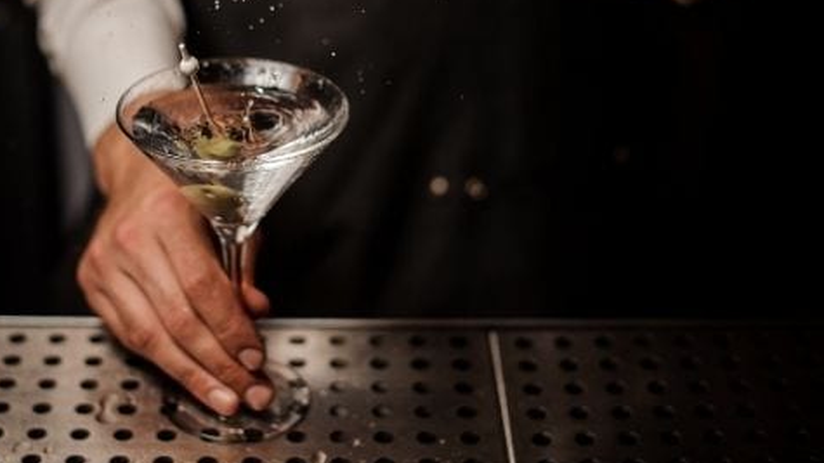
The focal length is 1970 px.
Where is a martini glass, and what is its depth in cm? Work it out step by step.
Position in the image: (235, 182)
Endpoints: (228, 58), (245, 439)
Apparent size = sqrt((245 - 228)^2 + (439 - 58)^2) = 381 px
Real size: about 17.2 cm
Depth = focal length * real size / apparent size = 1970 * 17.2 / 381 = 88.9 cm
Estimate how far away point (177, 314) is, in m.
0.932
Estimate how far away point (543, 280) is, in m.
1.250
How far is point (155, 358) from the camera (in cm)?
93.5
